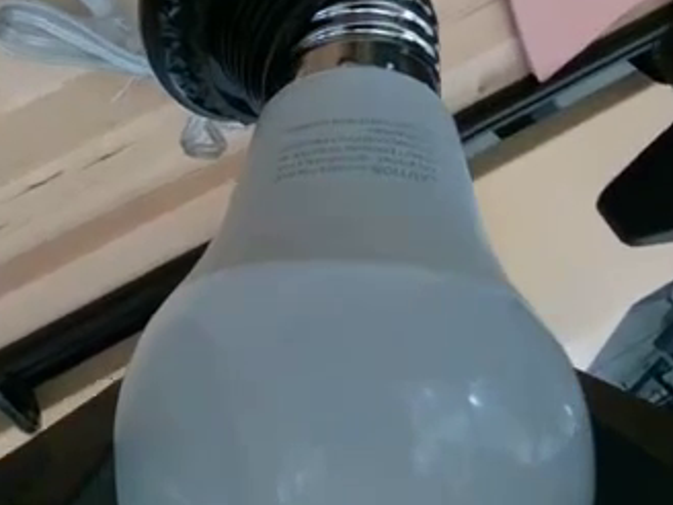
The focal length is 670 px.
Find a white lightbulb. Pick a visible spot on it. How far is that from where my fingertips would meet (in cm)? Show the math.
Where the fingertips would meet: at (345, 371), depth ≈ 10.9 cm
White lightbulb: at (355, 434), depth ≈ 5.9 cm
Forward = object depth - fingertip depth = 5.9 - 10.9 = -5.0 cm
Right of the fingertips ≈ -0.4 cm
Down from the fingertips ≈ -0.3 cm
Straight-line distance = √(forward² + right² + down²) = √((-5.0)² + (-0.4)² + (-0.3)²) = 5.0 cm
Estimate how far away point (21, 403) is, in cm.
8.2
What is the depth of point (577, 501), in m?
0.066
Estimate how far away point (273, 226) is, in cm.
7.2
